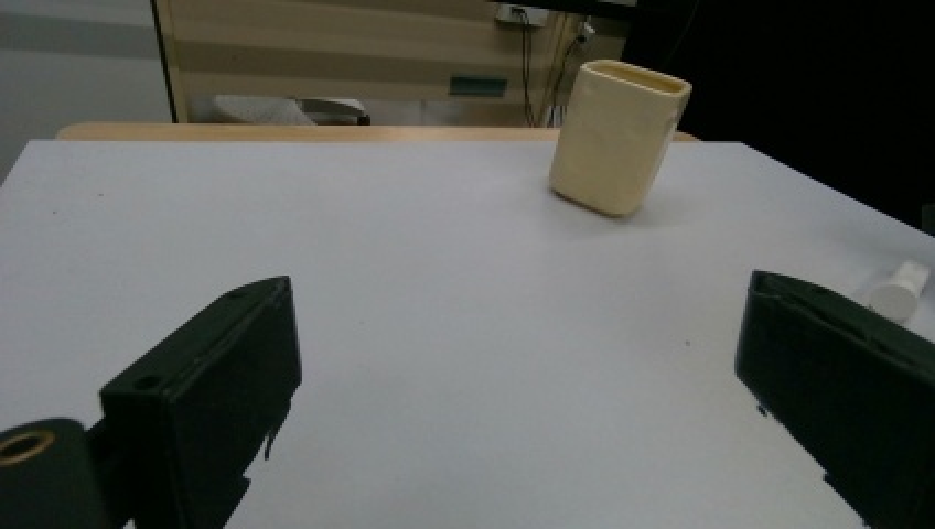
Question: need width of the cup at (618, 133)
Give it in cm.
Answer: 8.6

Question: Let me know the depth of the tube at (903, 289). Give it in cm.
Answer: 35.4

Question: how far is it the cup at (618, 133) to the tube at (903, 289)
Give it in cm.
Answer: 24.1

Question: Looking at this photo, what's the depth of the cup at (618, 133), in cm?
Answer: 37.3

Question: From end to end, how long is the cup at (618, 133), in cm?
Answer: 13.2

